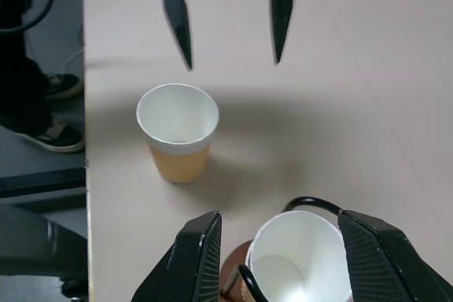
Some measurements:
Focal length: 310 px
distance from camera to the tan paper cup at 177,114 (inches) = 12.8
the tan paper cup at 177,114 width estimate (inches) = 2.8
